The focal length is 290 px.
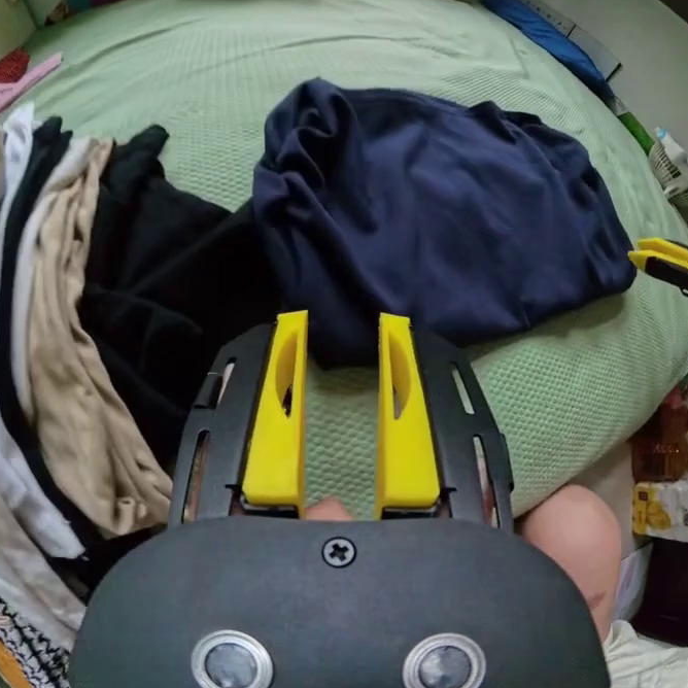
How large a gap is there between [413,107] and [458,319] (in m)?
0.281

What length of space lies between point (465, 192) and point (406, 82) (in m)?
0.234

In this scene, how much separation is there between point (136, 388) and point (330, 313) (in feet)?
0.476

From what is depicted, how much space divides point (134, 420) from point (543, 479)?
38.0cm

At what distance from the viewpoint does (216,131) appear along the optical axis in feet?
0.815

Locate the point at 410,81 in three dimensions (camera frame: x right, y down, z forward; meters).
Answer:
(0.103, -0.400, 0.324)

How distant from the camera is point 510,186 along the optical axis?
288 millimetres

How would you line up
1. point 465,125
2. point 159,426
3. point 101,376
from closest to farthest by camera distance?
point 101,376, point 159,426, point 465,125

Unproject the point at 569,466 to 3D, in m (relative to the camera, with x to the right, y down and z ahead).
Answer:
(0.263, 0.145, 0.259)

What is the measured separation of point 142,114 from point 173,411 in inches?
14.71

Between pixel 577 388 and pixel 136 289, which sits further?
pixel 577 388

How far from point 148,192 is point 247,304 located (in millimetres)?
139

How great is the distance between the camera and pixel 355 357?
0.739 feet

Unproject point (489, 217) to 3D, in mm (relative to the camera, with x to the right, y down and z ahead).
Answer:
(160, -137, 275)

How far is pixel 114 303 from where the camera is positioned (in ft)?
0.544

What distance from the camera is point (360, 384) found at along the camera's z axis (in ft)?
0.778

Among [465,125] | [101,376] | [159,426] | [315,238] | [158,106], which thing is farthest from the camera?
[465,125]

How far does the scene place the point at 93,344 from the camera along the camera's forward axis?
0.457ft

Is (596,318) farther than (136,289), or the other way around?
(596,318)

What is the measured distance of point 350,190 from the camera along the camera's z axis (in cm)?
23.8

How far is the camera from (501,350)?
26.0cm

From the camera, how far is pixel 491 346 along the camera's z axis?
10.24 inches

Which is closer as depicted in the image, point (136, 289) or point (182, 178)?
point (136, 289)
